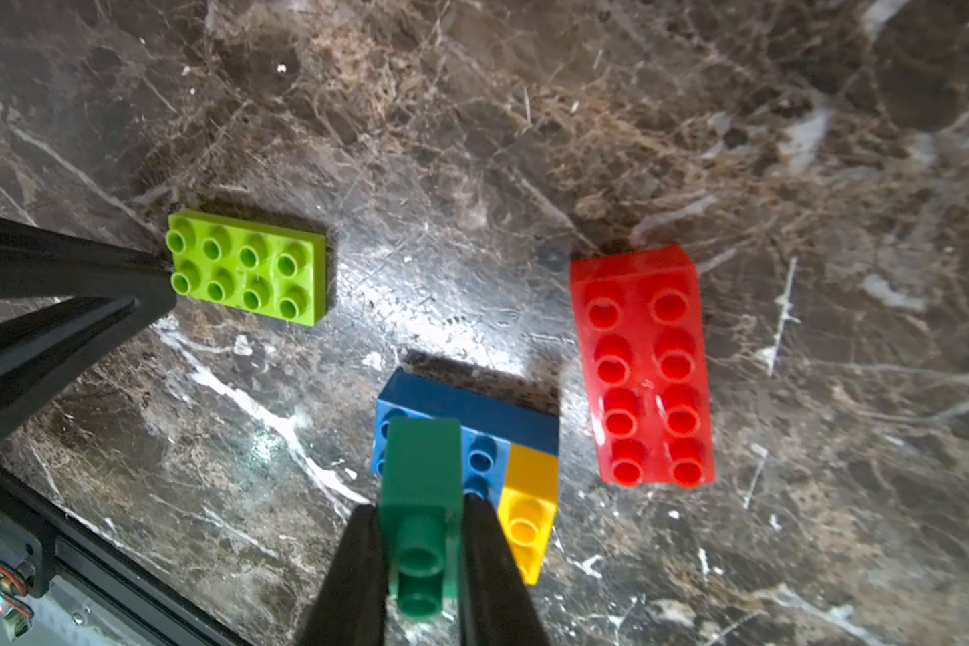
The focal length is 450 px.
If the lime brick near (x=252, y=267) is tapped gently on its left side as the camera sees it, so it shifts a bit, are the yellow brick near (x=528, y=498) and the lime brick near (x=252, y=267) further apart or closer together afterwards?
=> closer together
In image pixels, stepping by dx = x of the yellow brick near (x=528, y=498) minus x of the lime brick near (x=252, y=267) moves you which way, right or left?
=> right
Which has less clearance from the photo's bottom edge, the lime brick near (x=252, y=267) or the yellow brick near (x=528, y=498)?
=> the yellow brick
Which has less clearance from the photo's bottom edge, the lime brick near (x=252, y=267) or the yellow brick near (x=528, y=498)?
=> the yellow brick
